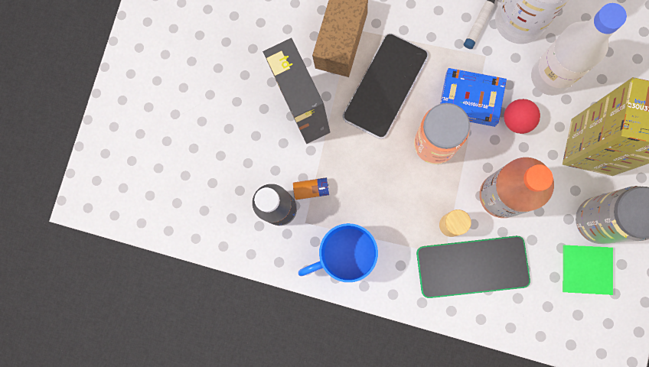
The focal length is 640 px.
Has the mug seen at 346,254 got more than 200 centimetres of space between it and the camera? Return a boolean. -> False
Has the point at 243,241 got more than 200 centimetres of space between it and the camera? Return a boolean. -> False
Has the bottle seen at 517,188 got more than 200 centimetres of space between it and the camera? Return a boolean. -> False
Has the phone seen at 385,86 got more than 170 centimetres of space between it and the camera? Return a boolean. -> False
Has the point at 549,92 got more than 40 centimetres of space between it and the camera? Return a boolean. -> True
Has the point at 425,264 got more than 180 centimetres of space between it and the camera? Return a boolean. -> False
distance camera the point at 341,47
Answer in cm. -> About 90.4 centimetres
